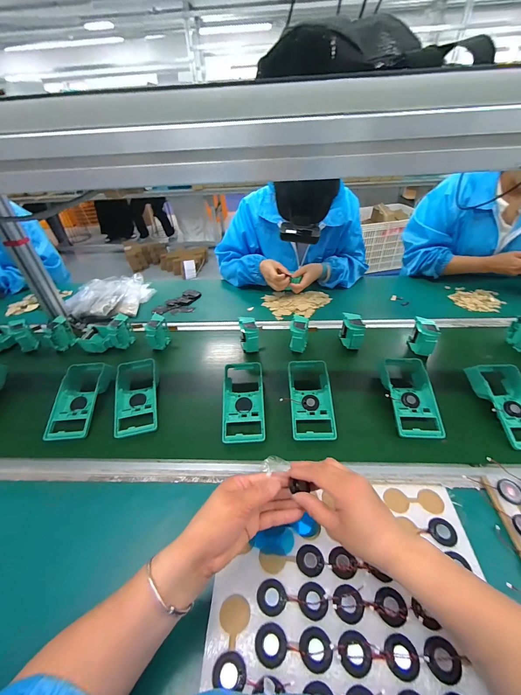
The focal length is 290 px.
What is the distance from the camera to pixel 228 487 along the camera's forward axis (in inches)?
12.65

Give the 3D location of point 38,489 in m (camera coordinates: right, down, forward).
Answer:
(-0.377, 0.241, 0.492)

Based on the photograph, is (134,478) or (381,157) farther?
(134,478)

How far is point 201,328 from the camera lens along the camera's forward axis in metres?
0.838

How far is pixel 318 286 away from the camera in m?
1.035

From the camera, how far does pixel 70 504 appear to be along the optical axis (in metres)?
0.483

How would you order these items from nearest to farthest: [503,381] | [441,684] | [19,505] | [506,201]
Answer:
1. [441,684]
2. [19,505]
3. [503,381]
4. [506,201]

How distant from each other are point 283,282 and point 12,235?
707 millimetres

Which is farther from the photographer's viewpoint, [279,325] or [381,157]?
[279,325]

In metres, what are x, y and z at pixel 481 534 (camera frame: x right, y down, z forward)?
(0.311, 0.263, 0.408)

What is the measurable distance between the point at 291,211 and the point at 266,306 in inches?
11.64

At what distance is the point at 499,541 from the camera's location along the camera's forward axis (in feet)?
1.314

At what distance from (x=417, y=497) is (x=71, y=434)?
620 mm

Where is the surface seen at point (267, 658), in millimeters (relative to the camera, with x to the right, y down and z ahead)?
(8, 327, 304)

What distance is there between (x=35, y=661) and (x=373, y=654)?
333 mm

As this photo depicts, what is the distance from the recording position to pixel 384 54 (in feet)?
1.032

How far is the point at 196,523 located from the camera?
0.971 feet

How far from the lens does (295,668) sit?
0.299m

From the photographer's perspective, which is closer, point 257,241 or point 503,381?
point 503,381

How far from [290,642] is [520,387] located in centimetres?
61.9

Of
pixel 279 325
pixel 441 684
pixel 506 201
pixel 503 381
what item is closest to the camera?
pixel 441 684

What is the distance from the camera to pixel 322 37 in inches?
12.67

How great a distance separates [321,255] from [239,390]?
612 millimetres
